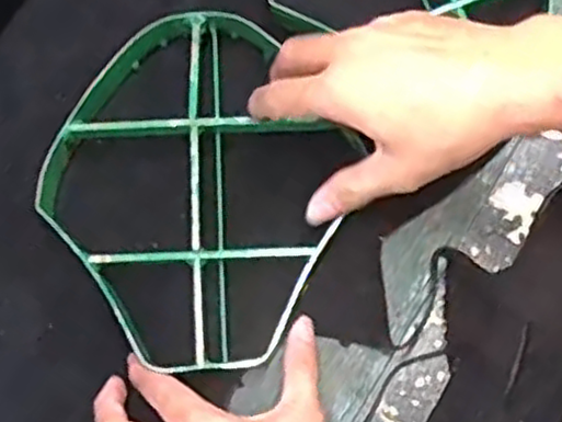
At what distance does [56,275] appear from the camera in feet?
1.701

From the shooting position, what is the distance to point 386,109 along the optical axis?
39.6 cm

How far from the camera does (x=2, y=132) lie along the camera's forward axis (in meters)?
0.551

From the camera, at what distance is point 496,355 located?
493 millimetres

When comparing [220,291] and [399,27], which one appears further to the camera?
[220,291]

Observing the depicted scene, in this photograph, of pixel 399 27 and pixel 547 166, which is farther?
pixel 547 166

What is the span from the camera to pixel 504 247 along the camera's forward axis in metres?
0.515

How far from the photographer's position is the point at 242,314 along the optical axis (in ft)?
1.545

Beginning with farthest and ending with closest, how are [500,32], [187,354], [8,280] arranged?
[8,280] → [187,354] → [500,32]

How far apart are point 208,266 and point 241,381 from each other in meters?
0.075

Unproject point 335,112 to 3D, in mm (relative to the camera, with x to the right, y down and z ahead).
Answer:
(29, -53, 413)

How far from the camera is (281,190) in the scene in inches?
23.03

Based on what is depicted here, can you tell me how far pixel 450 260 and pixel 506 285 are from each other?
0.040m

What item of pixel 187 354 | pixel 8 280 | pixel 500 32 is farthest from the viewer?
pixel 8 280

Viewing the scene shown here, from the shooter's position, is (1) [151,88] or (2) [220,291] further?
(1) [151,88]

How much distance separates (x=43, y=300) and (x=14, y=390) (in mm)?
61

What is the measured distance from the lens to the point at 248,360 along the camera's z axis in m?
0.456

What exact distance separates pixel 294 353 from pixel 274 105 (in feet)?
0.485

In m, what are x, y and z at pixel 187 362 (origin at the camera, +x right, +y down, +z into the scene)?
(-0.056, 0.090, 0.456)

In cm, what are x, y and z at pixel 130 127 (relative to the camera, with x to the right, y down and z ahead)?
(-9.6, -5.3, 48.8)

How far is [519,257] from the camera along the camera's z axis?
0.505 m

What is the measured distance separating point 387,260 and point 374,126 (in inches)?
4.54

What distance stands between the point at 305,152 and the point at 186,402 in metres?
0.223
